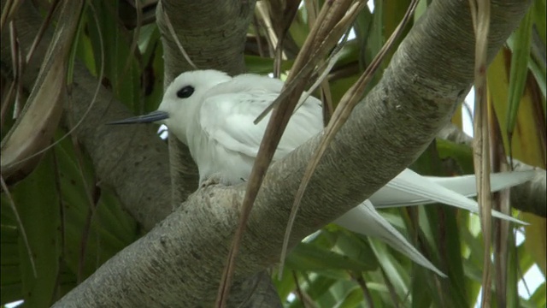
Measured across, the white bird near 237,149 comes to 0.073 m.
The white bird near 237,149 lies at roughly 0.916 m from the camera.
